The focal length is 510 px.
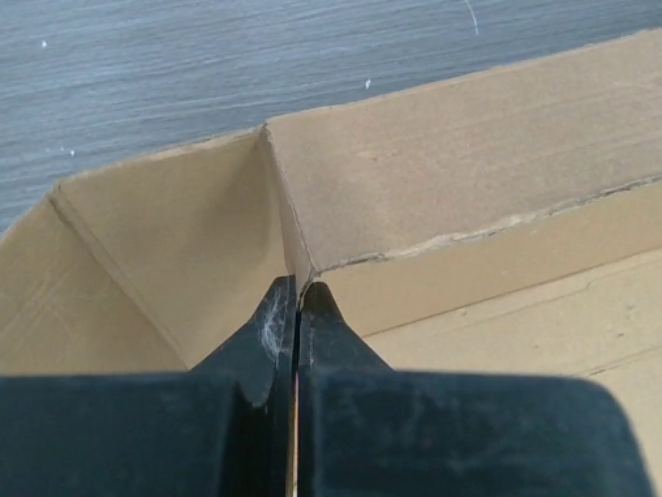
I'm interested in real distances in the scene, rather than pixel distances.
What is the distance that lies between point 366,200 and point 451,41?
0.24 m

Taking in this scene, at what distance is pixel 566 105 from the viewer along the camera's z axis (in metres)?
0.15

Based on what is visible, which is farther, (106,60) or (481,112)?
(106,60)

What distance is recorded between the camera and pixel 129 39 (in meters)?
0.30

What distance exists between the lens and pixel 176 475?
3.1 centimetres

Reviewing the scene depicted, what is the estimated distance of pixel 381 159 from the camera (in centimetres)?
13.2

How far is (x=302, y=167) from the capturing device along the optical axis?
0.13m

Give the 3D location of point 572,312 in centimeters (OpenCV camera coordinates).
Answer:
(14.6, 3.8, 31.7)

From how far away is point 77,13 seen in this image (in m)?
0.30

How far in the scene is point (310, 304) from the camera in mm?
122

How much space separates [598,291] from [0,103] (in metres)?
0.38

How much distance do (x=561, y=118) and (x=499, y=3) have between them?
0.23 meters

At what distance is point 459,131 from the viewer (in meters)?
0.14

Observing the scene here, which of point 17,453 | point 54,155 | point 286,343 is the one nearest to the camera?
point 17,453

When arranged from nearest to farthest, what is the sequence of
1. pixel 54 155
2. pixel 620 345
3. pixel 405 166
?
pixel 405 166
pixel 54 155
pixel 620 345

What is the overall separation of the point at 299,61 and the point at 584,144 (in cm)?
21.3

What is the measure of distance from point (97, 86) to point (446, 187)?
256mm

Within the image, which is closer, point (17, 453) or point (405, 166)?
point (17, 453)

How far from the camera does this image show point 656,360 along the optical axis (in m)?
0.31

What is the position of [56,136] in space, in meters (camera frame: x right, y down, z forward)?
(-0.166, -0.068, 0.294)

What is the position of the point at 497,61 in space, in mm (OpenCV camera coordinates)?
(106, -119, 327)

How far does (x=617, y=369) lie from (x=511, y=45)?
0.688ft

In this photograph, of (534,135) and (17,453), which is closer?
(17,453)
